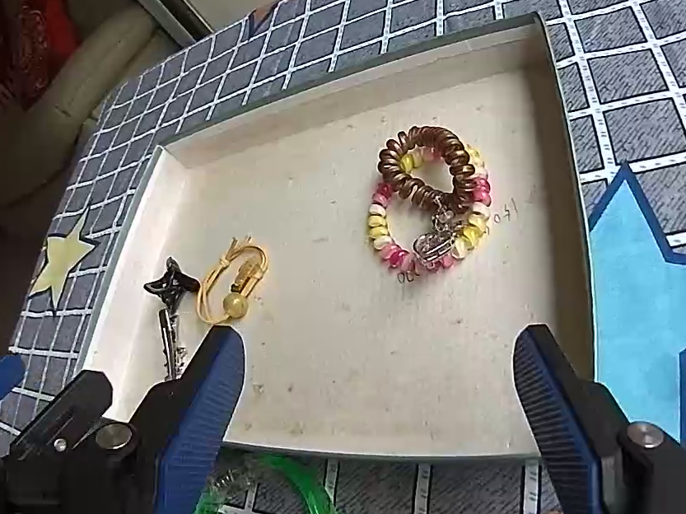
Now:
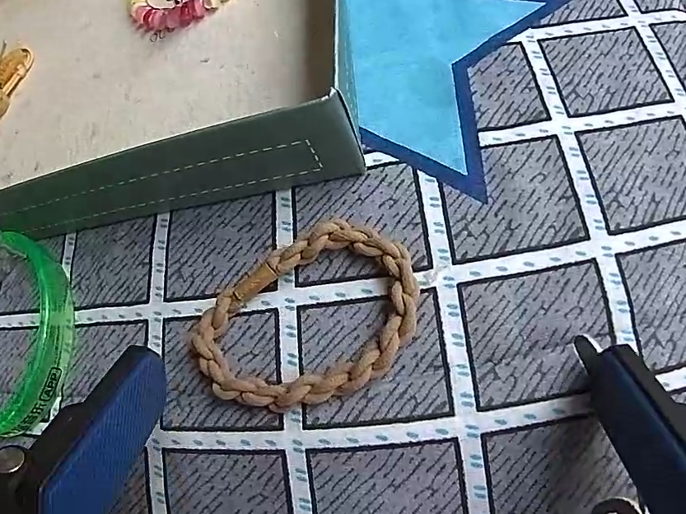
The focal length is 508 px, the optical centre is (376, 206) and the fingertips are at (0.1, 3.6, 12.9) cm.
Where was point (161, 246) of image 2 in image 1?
[422, 495]
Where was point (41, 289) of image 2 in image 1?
[311, 511]
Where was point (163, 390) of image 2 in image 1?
out of view
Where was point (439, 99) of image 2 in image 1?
[666, 394]
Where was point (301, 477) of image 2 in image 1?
out of view
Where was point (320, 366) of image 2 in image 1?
out of view
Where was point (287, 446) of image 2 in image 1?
out of view
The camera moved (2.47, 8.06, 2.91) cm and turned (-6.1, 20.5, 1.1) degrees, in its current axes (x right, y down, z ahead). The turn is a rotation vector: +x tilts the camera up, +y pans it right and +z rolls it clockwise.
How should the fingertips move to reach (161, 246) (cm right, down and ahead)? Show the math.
In image 1: (422, 495)
Lens distortion: too large to triangulate
Depth ≈ 15.1 cm
Right of the camera ≈ -6.8 cm
Down from the camera ≈ 1.3 cm
Offset = (right, down, depth) - fingertips = (-6.8, 1.3, 15.1) - (0.1, 3.6, 12.9) = (-6.9, -2.3, 2.2) cm
Is that point where the fingertips would close? no
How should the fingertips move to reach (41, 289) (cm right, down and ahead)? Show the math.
In image 1: (311, 511)
Lens distortion: too large to triangulate
Depth ≈ 13.7 cm
Right of the camera ≈ -10.8 cm
Down from the camera ≈ 2.7 cm
Offset = (right, down, depth) - fingertips = (-10.8, 2.7, 13.7) - (0.1, 3.6, 12.9) = (-10.9, -0.9, 0.8) cm
Is that point where the fingertips would close? no
